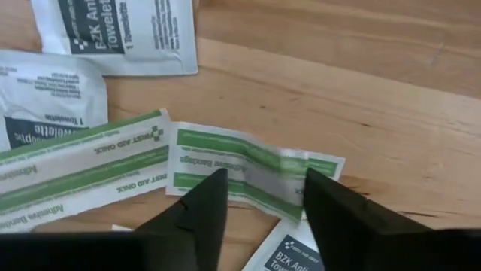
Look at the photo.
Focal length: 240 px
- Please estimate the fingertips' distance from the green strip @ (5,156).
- 10.2 cm
